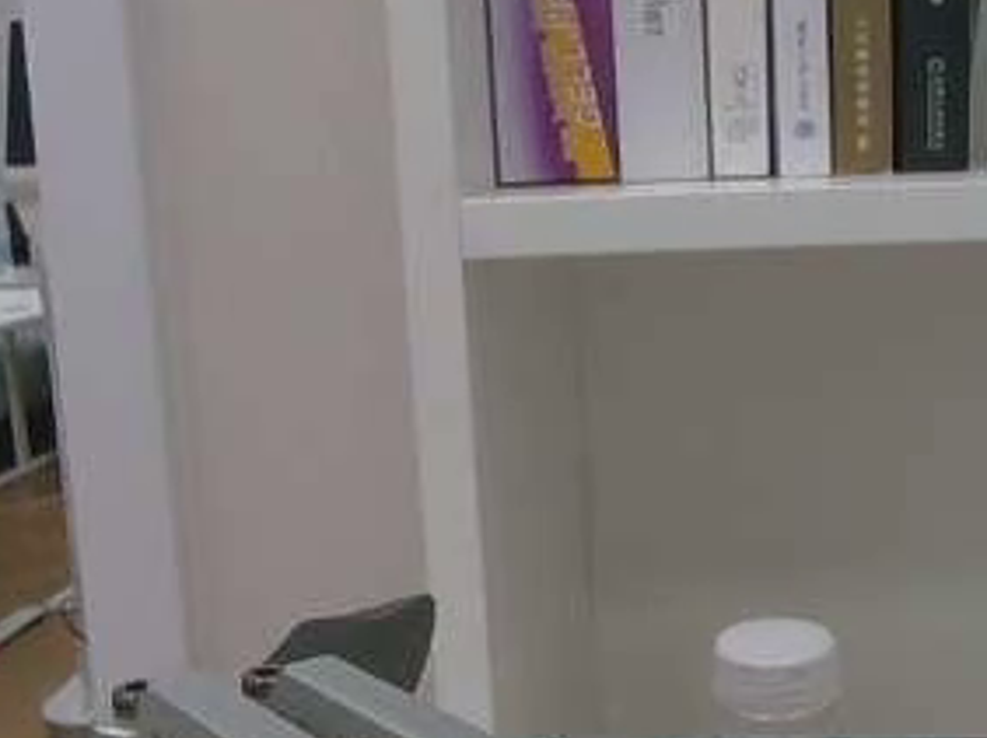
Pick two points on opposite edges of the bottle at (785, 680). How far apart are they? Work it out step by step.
True size ~ 3.8 cm
Opposite edges: (715, 680), (838, 680)
Apparent size = 838 - 715 = 123 px
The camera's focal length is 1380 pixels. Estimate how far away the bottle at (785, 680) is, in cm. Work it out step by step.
Depth = focal length * true size / apparent size = 1380 * 3.8 / 123 = 42.6 cm
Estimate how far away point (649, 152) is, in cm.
47.1
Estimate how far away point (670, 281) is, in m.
0.66
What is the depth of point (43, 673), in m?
2.83
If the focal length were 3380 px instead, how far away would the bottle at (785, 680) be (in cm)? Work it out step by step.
Depth = focal length * true size / apparent size = 3380 * 3.8 / 123 = 104.4 cm
